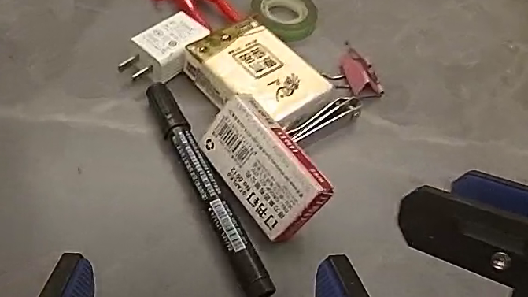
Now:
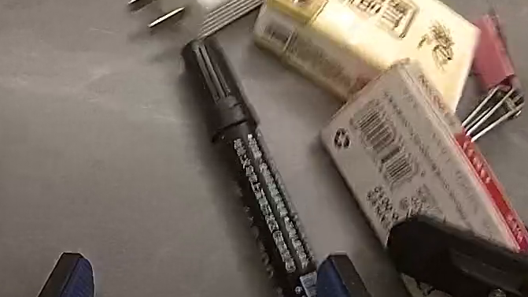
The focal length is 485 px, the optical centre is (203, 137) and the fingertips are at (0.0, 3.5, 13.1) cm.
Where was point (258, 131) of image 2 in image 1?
[191, 129]
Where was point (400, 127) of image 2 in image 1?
[240, 129]
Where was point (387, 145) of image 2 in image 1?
[234, 141]
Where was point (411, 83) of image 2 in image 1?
[244, 104]
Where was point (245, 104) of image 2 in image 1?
[181, 116]
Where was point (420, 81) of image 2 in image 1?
[250, 102]
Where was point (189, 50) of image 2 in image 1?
[150, 91]
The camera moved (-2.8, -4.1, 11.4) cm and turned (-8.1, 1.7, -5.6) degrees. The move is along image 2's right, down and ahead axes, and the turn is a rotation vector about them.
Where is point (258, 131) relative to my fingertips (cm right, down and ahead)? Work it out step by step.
In image 1: (191, 129)
Lens distortion: small
With the camera's turn undone = (191, 129) rotated by (8.1, -1.7, 5.6) degrees = (181, 58)
Disparity in x = 181 - 258 = -77 px
Pixels from centre = 181 - 203 = -22 px
Depth = (focal length * move right - pixels from centre * move ahead) / disparity = (485 * (-2.8) - (-22) * 11.4) / (-77) = (-1358 - (-250.8)) / (-77) = -1107.2 / (-77) = 14.4 cm
Right of the camera = (x - centre x) * depth / focal length = (258 - 203) * 14.4 / 485 = 1.6 cm
Down from the camera = (y - centre y) * depth / focal length = (131 - 137) * 14.4 / 485 = -0.2 cm
From the fingertips = (right, down, depth) - fingertips = (1.6, -0.2, 14.4) - (0.0, 3.5, 13.1) = (1.6, -3.7, 1.3) cm
Would the fingertips close on that exact spot? no
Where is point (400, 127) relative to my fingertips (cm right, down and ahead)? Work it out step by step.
In image 1: (240, 129)
Lens distortion: too large to triangulate
Estimated depth ≈ 13.2 cm
Right of the camera ≈ 5.7 cm
Down from the camera ≈ -0.3 cm
From the fingertips = (right, down, depth) - fingertips = (5.7, -0.3, 13.2) - (0.0, 3.5, 13.1) = (5.7, -3.8, 0.1) cm
Would the fingertips close on that exact spot? no
